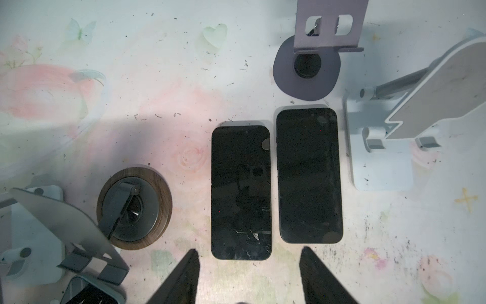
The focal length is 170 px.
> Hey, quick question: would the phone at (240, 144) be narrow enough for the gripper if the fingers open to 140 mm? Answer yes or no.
Yes.
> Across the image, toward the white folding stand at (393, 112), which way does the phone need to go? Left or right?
Right.
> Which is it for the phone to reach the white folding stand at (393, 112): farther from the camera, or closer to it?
Closer.
